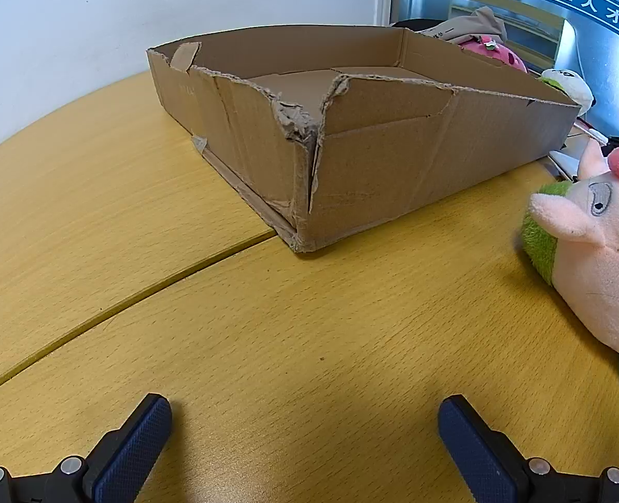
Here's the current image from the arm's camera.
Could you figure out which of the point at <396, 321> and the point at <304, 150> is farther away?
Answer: That's the point at <396, 321>.
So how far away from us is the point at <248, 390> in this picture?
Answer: The depth is 11.2 centimeters.
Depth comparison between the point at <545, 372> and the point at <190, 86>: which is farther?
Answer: The point at <190, 86>, I'd say.
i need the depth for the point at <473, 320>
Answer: 13.6 centimeters or so.
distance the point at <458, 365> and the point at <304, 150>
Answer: It's about 10.7 centimeters.
